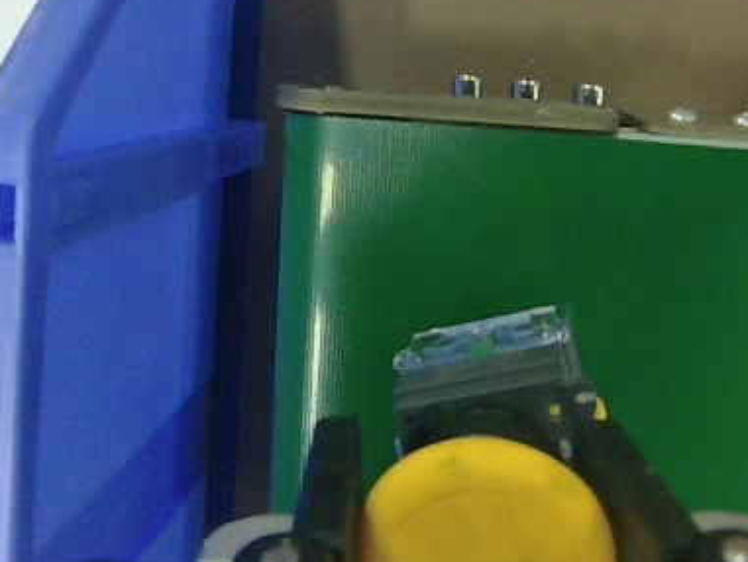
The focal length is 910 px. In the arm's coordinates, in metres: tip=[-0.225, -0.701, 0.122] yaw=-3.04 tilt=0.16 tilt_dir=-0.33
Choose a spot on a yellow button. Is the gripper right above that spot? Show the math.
Yellow button: pixel (481, 527)
Where the gripper would land: (468, 475)
Error right in the picture ≈ 0.003 m
Error up in the picture ≈ 0.004 m
Picture right, in the arm's axes = (cos(yaw), sin(yaw)) = (cos(-3.04), sin(-3.04)) = (-0.995, -0.101)
Picture up, in the arm's axes = (-sin(yaw), cos(yaw)) = (0.101, -0.995)
Move = error right × picture right + error up × picture up = 0.003 × (-0.995, -0.101) + 0.004 × (0.101, -0.995) = (-0.003, -0.004) m
New position = tip + move = (-0.225, -0.701) + (-0.003, -0.004) = (-0.228, -0.705) m
Length of the move = √((-0.003)² + (-0.004)²) = 0.005 m
Lined up (within 0.02 m)? 0.005 < 0.02, so yes
